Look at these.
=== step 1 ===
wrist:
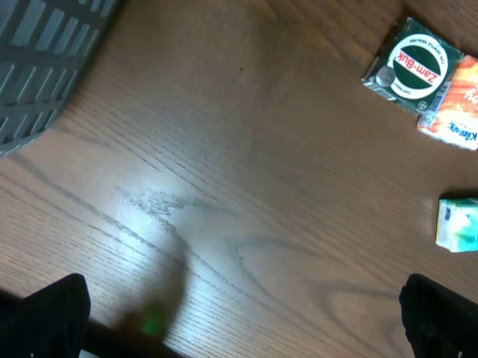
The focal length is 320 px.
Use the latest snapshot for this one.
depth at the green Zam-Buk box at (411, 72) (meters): 0.29
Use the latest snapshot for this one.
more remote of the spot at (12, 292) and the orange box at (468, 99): spot at (12, 292)
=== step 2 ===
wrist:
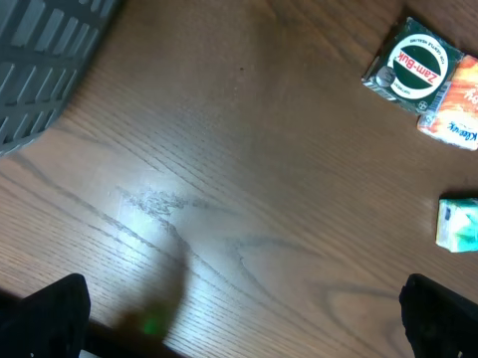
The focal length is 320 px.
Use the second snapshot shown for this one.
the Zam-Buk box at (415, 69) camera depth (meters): 0.29
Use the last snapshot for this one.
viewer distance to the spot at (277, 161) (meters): 0.33
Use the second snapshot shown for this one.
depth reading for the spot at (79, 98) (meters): 0.31
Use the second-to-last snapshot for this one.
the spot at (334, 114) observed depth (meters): 0.32
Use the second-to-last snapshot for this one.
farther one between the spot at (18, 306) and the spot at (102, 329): spot at (102, 329)
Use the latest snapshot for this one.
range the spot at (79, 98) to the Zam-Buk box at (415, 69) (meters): 0.31
